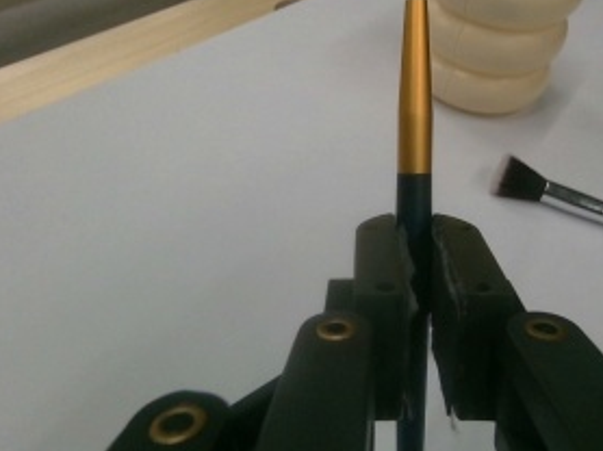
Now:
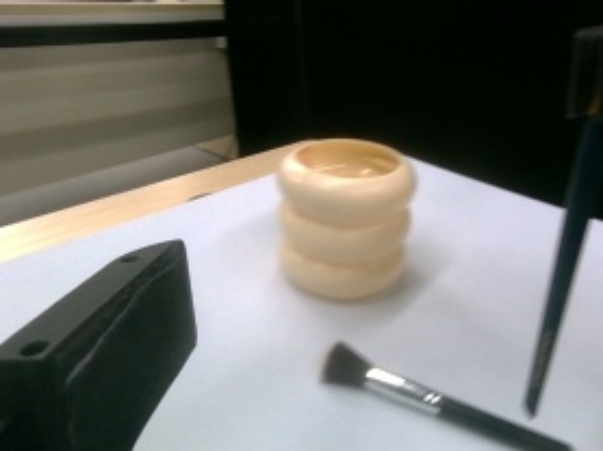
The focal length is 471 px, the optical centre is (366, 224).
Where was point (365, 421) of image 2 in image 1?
[546, 232]
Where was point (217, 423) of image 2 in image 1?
hidden
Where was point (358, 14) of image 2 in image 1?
out of view
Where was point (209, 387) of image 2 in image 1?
[385, 200]
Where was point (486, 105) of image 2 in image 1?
out of view
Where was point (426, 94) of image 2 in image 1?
out of view
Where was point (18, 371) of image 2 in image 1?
on the gripper
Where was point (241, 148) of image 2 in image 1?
out of view
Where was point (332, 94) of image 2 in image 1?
out of view
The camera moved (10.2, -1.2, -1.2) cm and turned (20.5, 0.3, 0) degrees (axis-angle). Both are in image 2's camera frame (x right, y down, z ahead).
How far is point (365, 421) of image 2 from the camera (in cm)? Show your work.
In image 1: (546, 232)
Lens distortion: small
Corrected for the turn = (546, 232) rotated by (-20.5, -0.3, 0) degrees = (556, 409)
Shift in x = 556 - 365 = 191 px
Pixels from centre = 556 - 366 = 190 px
Depth = (focal length * move right - pixels from centre * move ahead) / shift = (471 * 10.2 - 190 * (-1.2)) / 191 = (4804.2 - (-228)) / 191 = 5032.2 / 191 = 26.3 cm
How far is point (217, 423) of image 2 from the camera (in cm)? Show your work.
In image 1: hidden, so can't triangulate
Depth by eye ≈ 25.5 cm
